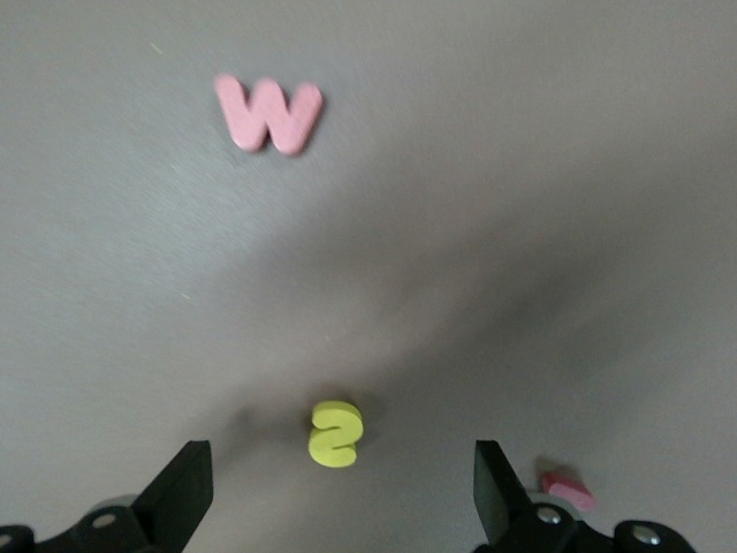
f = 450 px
Operator: Estimate depth: the spot at (112,219). [cm]
Robot: 16.3 centimetres
Operator: I'm wondering how far the spot at (81,330) is from the spot at (213,430). [cm]
Robot: 6.3 centimetres
Operator: What is the depth value of the spot at (122,207)? [cm]
Robot: 16.3 centimetres
Operator: The spot at (73,288) is less than 30 centimetres from camera, true? Answer yes or no.
Robot: yes
Operator: depth of the spot at (51,22)
[cm]
Robot: 15.2 centimetres
Operator: Distance from the spot at (51,22) to the spot at (112,219)? [cm]
Robot: 6.8 centimetres
Operator: How far is the spot at (59,80) located from the spot at (122,207)? [cm]
Robot: 4.8 centimetres
Operator: What's the distance to the spot at (213,430) from the camera position? [cm]
Robot: 17.8 centimetres
